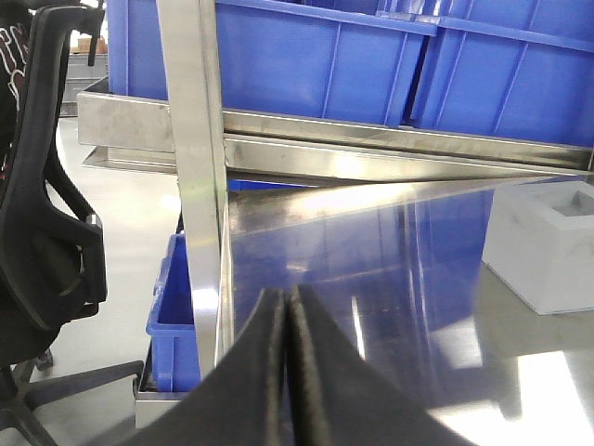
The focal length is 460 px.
> distance camera the black office chair at (x=46, y=232)
Give it in millimetres. Roughly is fine. Reply in plain English.
I'd estimate 923 mm.
> closer to camera: the point at (x=273, y=93) or the point at (x=82, y=17)? Reply in plain English.
It's the point at (x=273, y=93).
> What's the range from the camera to the point at (x=41, y=167)? Give it in millimetres. Roughly is fine. Reply in plain English.
868 mm or so.
